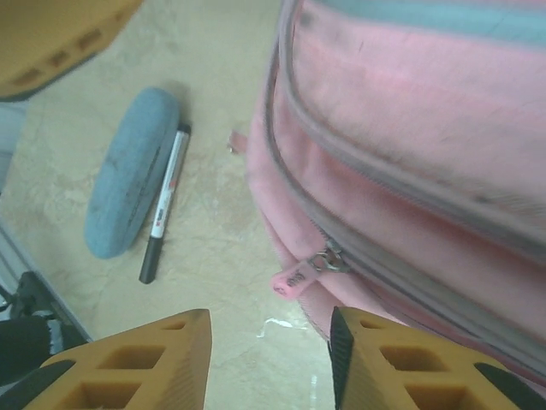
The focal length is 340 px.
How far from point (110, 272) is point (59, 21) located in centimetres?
28.5

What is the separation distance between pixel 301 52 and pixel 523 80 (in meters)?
0.080

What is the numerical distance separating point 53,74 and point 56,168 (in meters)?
0.363

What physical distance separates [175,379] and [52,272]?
0.418 meters

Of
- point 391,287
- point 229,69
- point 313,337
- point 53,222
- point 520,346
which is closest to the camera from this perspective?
point 520,346

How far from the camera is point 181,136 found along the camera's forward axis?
288mm

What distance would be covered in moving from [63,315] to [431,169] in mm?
410

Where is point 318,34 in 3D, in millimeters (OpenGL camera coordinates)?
(19, 70, -137)

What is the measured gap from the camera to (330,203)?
5.11 inches

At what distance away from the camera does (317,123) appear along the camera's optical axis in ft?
0.431

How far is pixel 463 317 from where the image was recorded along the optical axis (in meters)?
0.100

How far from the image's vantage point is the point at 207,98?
286mm

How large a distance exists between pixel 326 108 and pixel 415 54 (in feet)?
0.117

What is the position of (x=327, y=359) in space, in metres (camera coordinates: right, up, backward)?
(0.034, -0.095, -0.209)

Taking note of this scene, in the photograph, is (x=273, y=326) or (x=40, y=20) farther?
(x=273, y=326)

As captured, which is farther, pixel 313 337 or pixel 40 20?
pixel 313 337

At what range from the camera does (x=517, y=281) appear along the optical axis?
0.095m

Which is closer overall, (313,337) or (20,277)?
(313,337)

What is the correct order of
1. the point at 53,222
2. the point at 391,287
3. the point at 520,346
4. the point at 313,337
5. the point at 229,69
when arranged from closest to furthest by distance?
the point at 520,346, the point at 391,287, the point at 313,337, the point at 229,69, the point at 53,222

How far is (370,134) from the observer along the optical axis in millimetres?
121

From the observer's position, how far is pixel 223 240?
0.262m

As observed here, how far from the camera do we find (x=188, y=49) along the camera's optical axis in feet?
0.999

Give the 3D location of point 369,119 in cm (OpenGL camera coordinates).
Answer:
(3.5, 3.1, -12.2)
